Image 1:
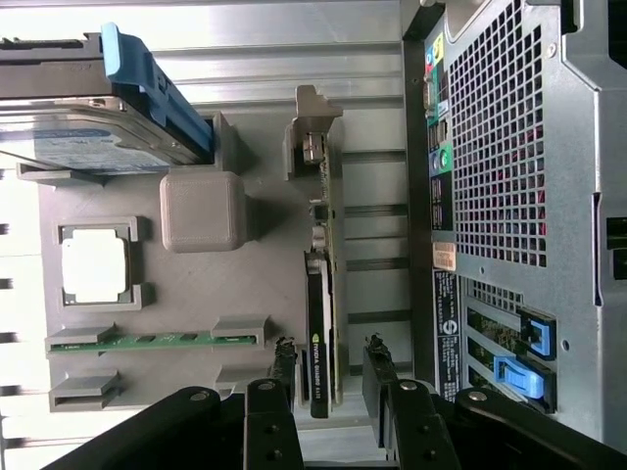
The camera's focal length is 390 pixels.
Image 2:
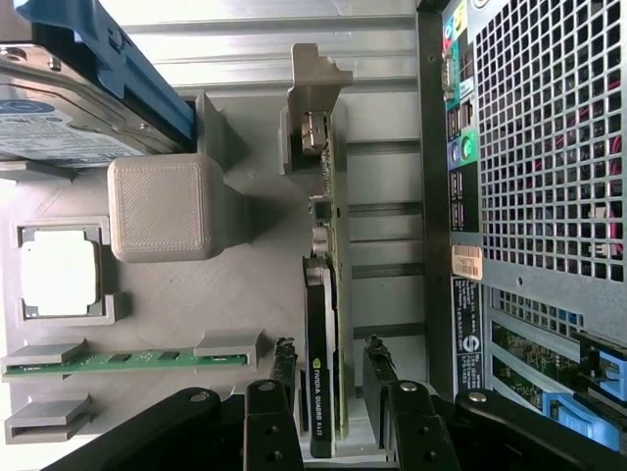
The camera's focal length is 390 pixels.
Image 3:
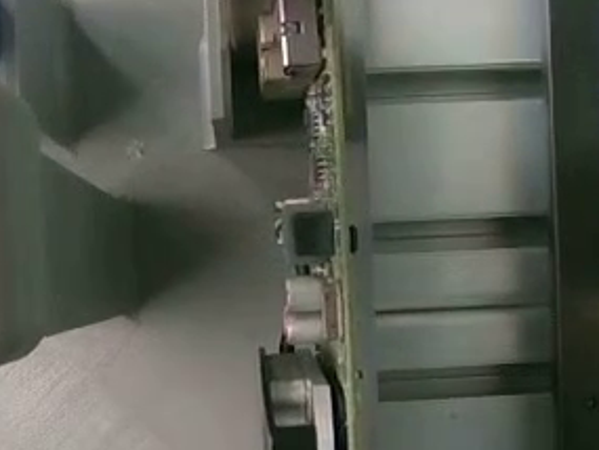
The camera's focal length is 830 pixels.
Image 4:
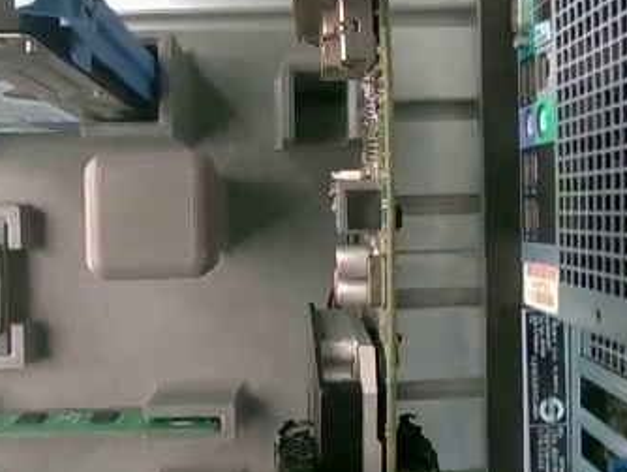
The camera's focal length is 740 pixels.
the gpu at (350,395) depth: 14 centimeters.
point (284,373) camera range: 31 centimeters.
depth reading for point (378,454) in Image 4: 14 centimeters.
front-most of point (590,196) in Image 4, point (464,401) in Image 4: Point (590,196) in Image 4.
